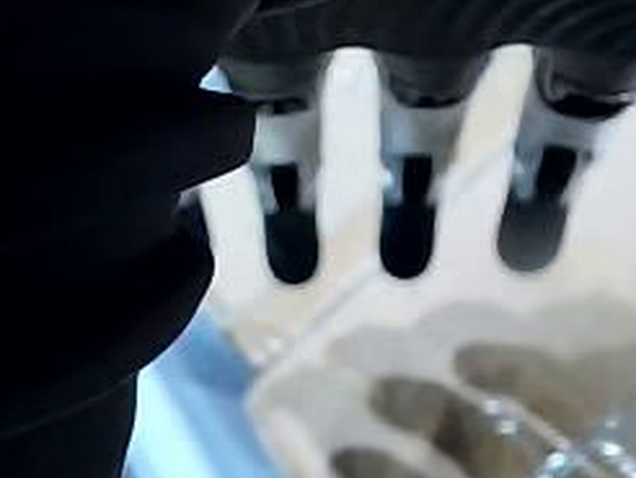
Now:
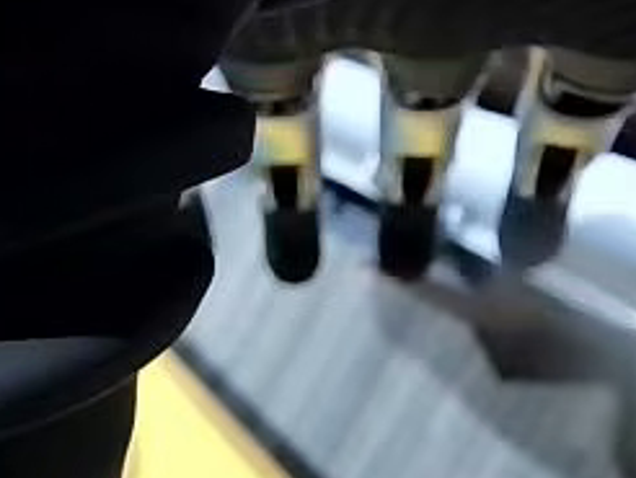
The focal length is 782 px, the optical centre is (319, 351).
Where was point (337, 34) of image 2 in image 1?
on the gripper
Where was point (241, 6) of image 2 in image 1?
on the gripper
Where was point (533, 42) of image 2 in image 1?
on the gripper
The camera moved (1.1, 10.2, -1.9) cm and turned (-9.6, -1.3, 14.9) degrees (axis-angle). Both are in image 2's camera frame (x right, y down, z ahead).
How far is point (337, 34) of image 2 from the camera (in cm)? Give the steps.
Match in image 1: it moves with the camera, so can't triangulate
Depth ~ 9.0 cm
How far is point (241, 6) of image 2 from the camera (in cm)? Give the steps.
Match in image 1: it moves with the camera, so can't triangulate
Depth ~ 5.8 cm
